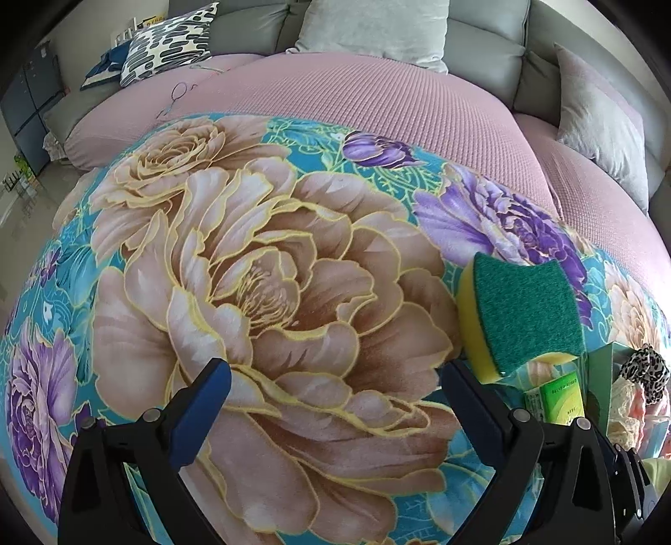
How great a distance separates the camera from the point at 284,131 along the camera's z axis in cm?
23.5

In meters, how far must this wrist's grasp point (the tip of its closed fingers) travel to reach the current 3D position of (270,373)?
0.036

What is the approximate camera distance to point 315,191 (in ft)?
0.623

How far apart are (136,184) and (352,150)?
0.224m

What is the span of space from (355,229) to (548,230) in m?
0.209

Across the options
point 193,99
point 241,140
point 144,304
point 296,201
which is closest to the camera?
point 144,304

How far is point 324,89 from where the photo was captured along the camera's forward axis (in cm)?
30.6

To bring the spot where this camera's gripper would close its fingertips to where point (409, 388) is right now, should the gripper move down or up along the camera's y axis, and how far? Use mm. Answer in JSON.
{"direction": "down", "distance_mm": 20}

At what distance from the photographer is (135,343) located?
130mm

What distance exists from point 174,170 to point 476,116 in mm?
432

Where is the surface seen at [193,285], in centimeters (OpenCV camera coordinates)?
(-9.2, -0.2, 15.0)

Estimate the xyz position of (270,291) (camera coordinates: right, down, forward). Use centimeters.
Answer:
(-3.8, 0.1, 15.1)

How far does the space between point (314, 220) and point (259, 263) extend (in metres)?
0.050

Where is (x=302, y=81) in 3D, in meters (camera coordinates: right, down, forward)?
(-0.054, -0.343, 0.323)

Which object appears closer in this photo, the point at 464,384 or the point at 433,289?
the point at 464,384

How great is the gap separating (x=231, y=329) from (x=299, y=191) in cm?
11.5

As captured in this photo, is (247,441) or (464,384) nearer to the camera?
(464,384)

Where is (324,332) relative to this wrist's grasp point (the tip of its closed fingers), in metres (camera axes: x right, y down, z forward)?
(-0.005, -0.011, 0.011)

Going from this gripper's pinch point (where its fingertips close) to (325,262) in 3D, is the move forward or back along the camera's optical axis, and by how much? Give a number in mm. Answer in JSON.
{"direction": "forward", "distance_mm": 33}

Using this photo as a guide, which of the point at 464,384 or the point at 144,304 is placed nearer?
the point at 464,384

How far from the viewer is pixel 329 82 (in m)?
0.320

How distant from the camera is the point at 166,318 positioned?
139 mm

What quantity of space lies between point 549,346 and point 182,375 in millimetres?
222

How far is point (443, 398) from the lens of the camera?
126mm

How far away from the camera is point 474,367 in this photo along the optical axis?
13.2 centimetres

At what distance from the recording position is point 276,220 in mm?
175

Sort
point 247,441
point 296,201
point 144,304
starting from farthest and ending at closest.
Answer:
point 296,201 > point 144,304 > point 247,441
